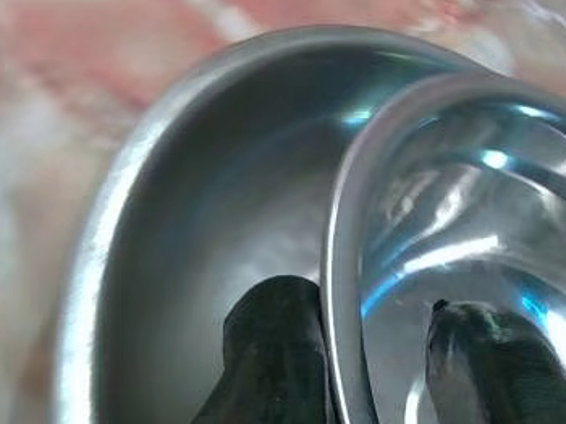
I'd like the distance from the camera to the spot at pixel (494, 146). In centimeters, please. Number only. 15.6
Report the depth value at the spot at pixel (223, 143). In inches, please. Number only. 5.7
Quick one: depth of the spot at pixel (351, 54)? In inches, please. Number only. 6.3
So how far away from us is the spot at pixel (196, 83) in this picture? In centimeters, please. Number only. 13.1
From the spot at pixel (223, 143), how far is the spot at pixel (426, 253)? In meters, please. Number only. 0.053
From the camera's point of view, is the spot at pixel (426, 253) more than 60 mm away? yes
